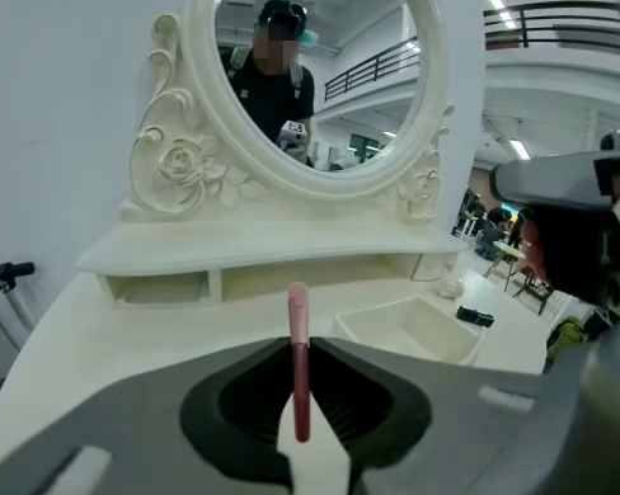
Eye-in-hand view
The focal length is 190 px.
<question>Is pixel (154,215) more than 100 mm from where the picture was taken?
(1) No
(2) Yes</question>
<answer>2</answer>
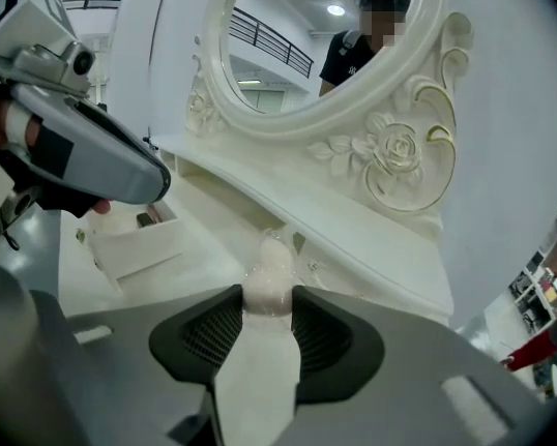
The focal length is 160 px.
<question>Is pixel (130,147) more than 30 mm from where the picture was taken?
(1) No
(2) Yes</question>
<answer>2</answer>
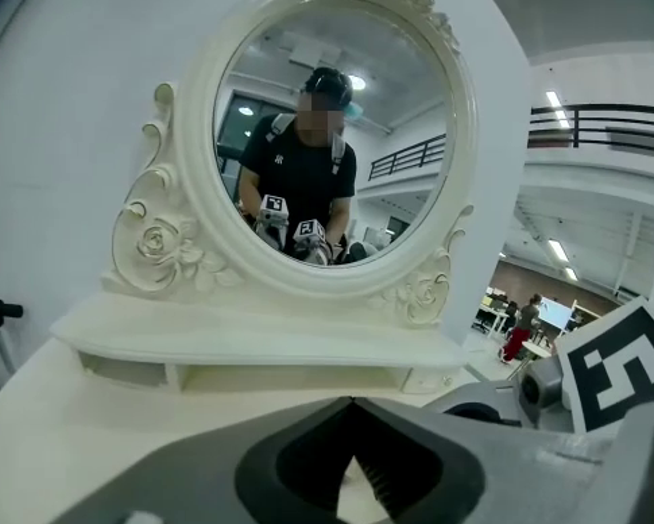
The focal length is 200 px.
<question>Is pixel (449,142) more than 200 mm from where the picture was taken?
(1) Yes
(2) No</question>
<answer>1</answer>
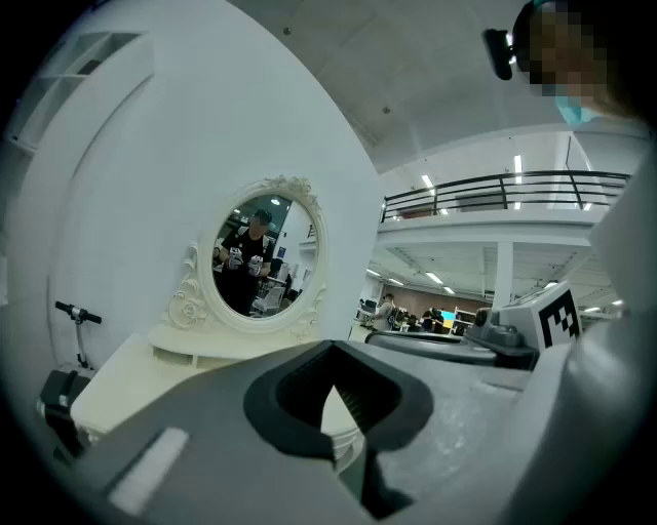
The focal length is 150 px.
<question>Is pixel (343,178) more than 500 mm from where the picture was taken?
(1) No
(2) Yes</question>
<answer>2</answer>
